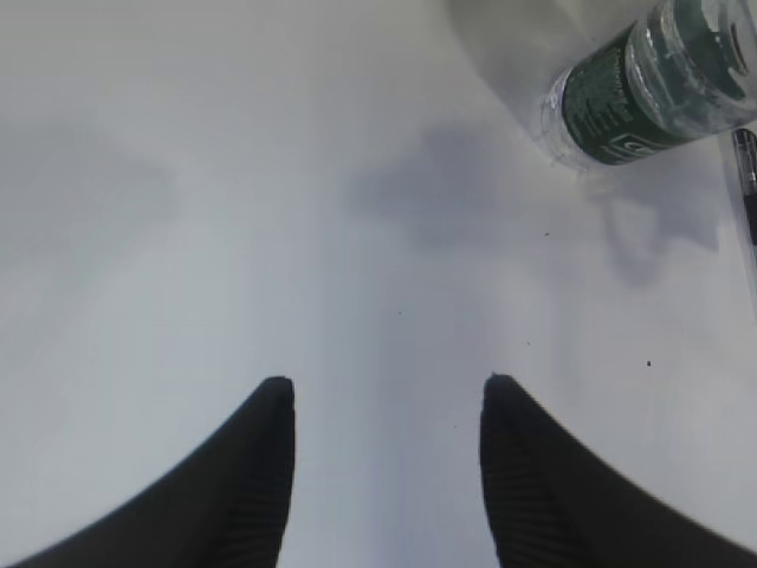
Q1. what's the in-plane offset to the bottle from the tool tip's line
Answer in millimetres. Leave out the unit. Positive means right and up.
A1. (110, 57)

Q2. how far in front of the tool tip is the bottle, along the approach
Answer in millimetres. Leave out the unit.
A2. 137

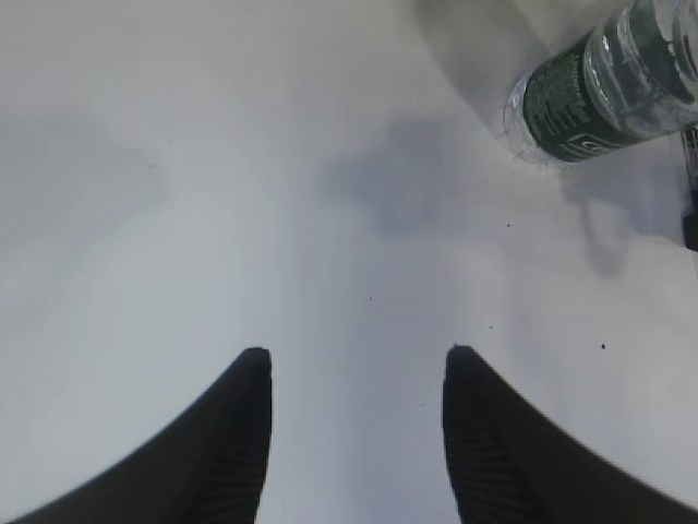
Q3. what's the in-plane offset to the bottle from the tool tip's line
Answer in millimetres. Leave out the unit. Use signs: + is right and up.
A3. (111, 52)

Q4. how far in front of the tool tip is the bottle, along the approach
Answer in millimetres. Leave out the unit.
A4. 135

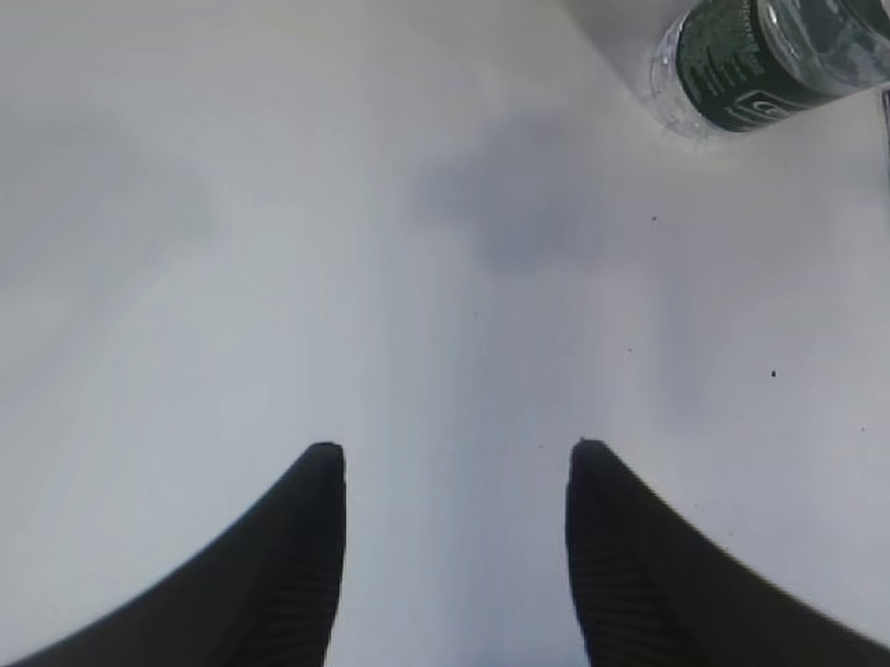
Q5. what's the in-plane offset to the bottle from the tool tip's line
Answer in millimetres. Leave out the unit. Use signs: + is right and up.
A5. (103, 66)

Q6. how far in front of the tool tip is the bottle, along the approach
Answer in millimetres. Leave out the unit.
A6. 164

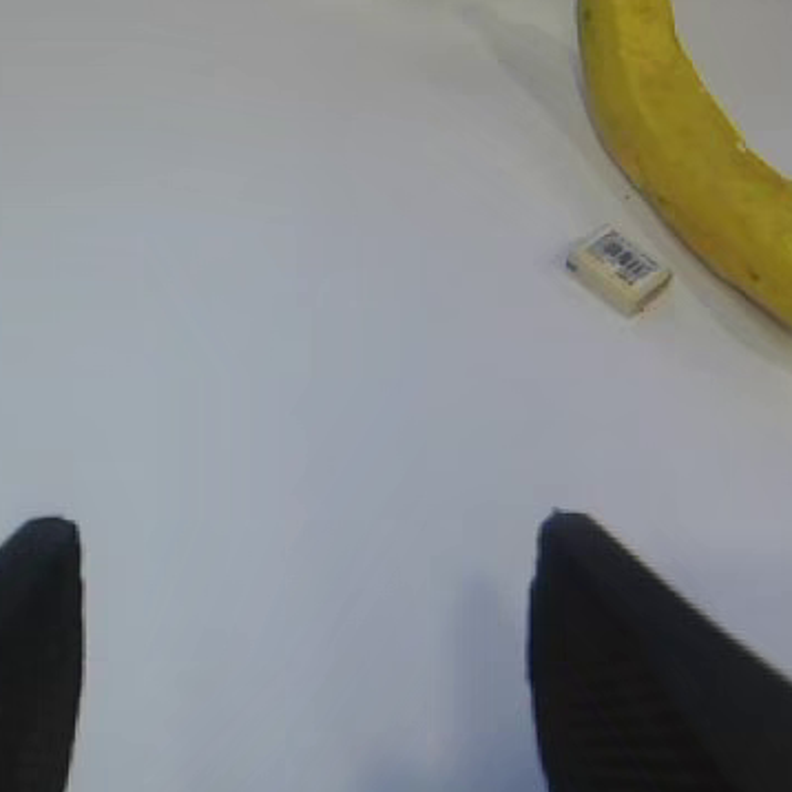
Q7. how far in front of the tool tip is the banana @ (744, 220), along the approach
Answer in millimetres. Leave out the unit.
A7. 276

